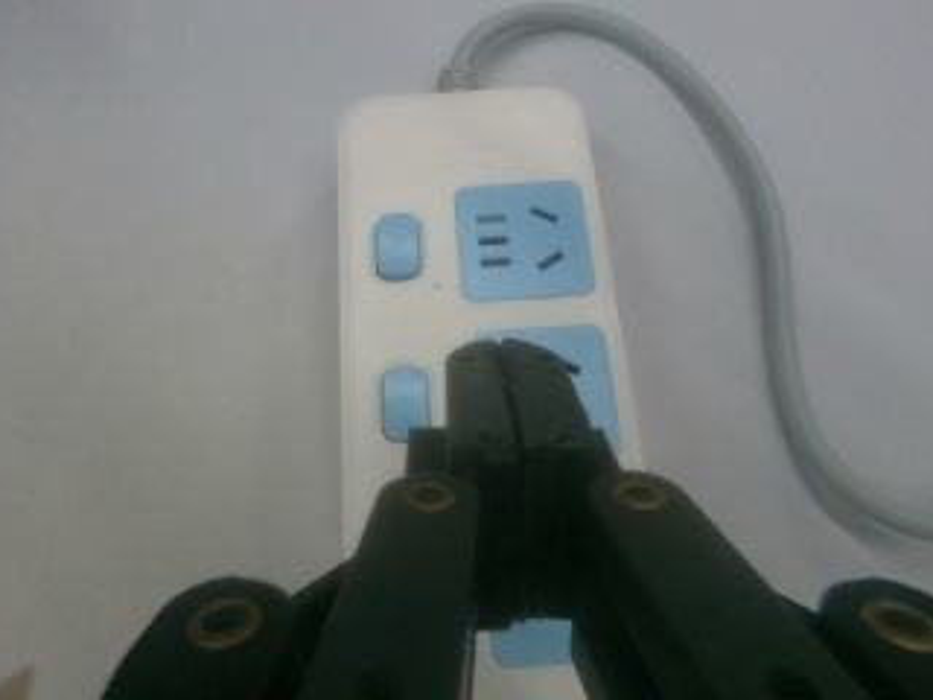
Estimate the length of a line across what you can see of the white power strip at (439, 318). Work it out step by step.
Actual span ≈ 6.9 cm
Endpoints: (343, 324), (614, 308)
Span in the image = √((614 − 343)² + (324 − 308)²) = 271 px
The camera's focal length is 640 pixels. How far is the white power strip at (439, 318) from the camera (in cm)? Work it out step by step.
Distance = focal length × actual span / span in the image = 640 × 6.9 / 271 = 16.3 cm
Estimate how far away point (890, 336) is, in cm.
18.8
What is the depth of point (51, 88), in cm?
22.0
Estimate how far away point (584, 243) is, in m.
0.166
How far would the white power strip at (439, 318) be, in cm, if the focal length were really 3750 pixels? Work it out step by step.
Distance = focal length × actual span / span in the image = 3750 × 6.9 / 271 = 95.5 cm
